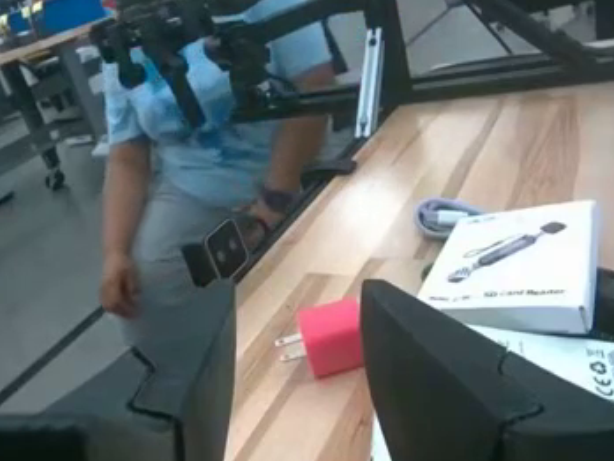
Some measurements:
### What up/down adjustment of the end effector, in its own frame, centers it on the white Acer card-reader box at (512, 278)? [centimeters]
Down 9.0 cm

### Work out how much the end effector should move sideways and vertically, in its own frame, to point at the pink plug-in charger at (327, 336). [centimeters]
Right 3.8 cm; down 13.6 cm

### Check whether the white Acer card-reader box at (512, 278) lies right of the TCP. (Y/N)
Y

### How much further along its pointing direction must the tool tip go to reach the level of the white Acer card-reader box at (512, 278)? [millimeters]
Roughly 177 mm

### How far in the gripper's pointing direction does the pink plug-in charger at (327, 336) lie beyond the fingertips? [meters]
Roughly 0.192 m

